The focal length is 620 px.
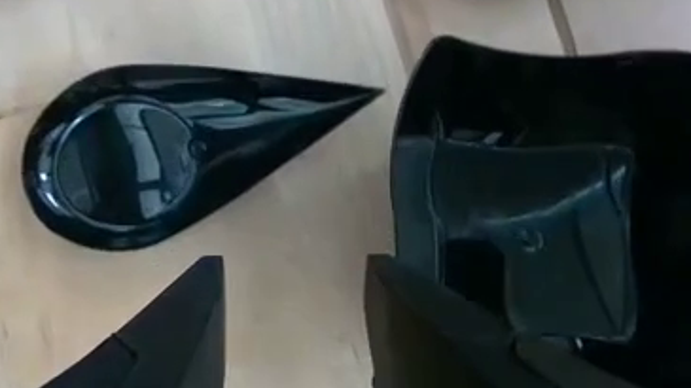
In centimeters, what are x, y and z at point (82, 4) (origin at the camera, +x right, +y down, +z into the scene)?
(-7.7, -5.6, 17.1)

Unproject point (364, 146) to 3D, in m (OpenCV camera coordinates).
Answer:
(0.005, -0.013, 0.175)

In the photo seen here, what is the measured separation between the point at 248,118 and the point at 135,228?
43 millimetres

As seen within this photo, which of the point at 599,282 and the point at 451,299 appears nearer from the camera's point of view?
the point at 451,299

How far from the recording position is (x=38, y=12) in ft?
0.556

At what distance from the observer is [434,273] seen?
16.9 centimetres

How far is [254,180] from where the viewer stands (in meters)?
0.162

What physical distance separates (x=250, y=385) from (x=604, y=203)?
106 millimetres

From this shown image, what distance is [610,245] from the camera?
174 millimetres

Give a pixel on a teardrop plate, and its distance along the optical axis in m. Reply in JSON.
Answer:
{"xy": [180, 152], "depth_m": 0.160}

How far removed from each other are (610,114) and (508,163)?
26 mm

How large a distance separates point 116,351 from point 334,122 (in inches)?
3.91

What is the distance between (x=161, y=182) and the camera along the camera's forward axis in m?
0.161

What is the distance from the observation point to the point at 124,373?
0.063m

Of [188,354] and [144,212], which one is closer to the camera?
[188,354]

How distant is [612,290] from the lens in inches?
6.86

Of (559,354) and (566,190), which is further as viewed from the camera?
(566,190)

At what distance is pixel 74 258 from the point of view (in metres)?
0.167

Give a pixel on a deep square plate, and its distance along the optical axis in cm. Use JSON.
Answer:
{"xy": [572, 254], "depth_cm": 17.4}
